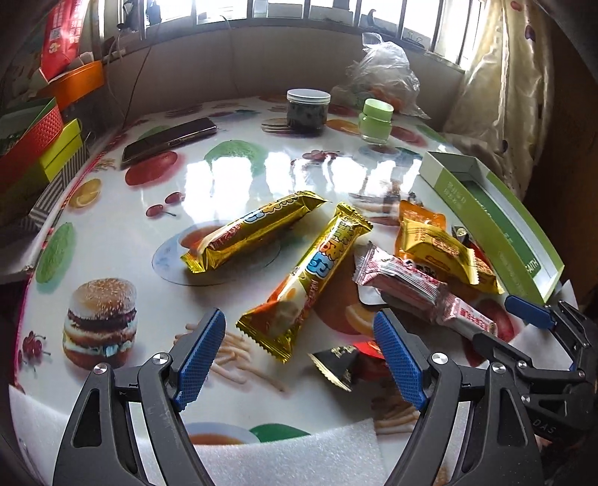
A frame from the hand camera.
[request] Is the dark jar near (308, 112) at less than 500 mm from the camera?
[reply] yes
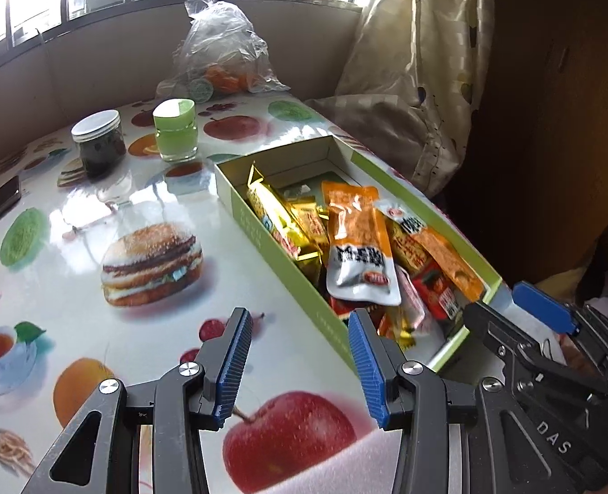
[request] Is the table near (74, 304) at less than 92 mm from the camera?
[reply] no
